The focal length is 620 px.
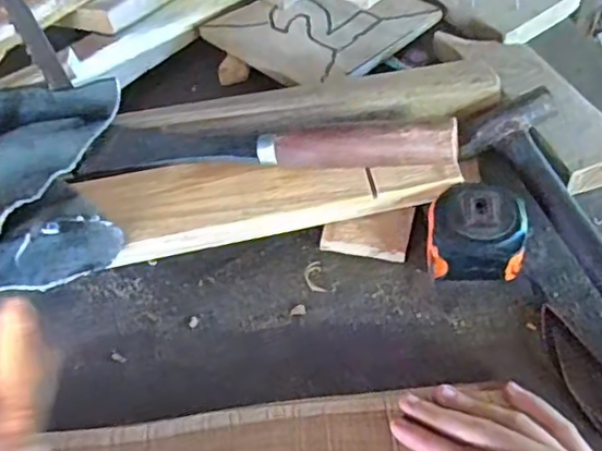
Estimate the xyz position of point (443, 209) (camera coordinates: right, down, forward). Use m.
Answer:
(0.093, -0.010, 0.406)

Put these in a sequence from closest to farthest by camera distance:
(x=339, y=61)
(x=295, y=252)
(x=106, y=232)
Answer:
(x=106, y=232) < (x=295, y=252) < (x=339, y=61)

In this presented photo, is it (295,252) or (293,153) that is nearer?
(293,153)

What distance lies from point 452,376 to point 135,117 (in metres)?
0.300

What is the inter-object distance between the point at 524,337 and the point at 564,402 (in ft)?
0.152

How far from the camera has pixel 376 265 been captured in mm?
435

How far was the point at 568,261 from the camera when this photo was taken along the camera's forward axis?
0.414 metres

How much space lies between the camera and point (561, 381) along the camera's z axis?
14.32 inches

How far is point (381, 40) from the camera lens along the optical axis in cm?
56.2

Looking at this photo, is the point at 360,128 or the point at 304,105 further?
the point at 304,105

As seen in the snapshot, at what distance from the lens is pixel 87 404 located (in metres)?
0.378

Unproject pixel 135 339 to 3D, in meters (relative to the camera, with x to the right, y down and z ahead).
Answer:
(-0.108, 0.074, 0.415)

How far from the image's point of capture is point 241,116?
475 mm

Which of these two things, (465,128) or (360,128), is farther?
(465,128)

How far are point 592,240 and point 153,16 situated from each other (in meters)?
0.422

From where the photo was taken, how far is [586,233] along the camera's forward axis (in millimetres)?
393

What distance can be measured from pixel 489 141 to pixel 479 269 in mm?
109

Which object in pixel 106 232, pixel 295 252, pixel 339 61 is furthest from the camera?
pixel 339 61

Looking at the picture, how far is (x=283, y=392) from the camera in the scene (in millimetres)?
375

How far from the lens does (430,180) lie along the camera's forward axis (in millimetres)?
418

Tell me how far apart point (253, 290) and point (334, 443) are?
12.5 centimetres

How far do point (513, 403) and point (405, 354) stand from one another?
0.233 feet

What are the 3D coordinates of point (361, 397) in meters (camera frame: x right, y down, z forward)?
(0.035, 0.098, 0.360)
